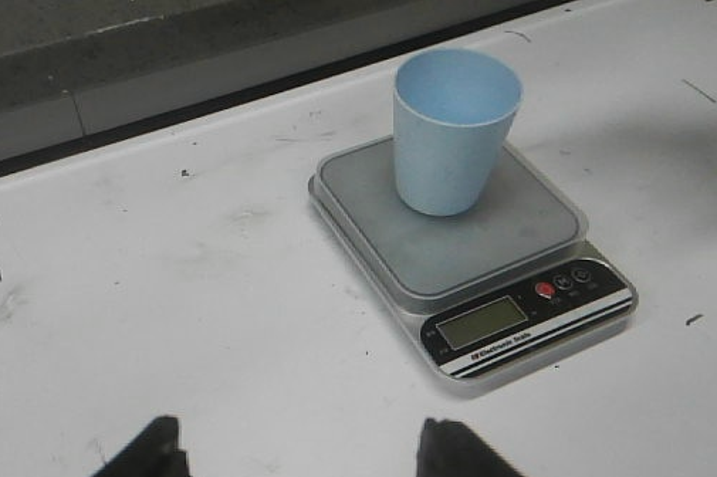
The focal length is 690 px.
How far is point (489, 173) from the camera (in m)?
0.443
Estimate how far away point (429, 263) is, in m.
0.433
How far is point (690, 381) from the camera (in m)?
0.422
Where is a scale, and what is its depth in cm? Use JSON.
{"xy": [497, 288], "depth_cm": 43.9}
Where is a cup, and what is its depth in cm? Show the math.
Pixel: (456, 94)
Edges: (457, 48), (457, 213)
Size in the image = 213 - 48 = 165 px
Actual size ≈ 10.0 cm
Depth = focal length × actual size / size in the image = 690 × 10.0 / 165 = 41.8 cm
